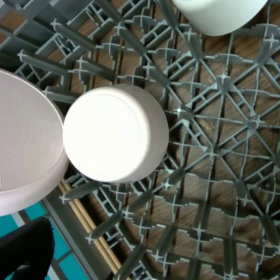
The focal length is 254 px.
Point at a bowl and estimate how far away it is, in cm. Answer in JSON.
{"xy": [116, 134], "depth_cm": 25.6}
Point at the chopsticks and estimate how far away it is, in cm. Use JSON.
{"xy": [81, 218], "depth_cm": 34.3}
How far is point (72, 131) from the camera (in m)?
0.27
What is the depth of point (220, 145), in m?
0.32
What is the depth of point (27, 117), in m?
0.29
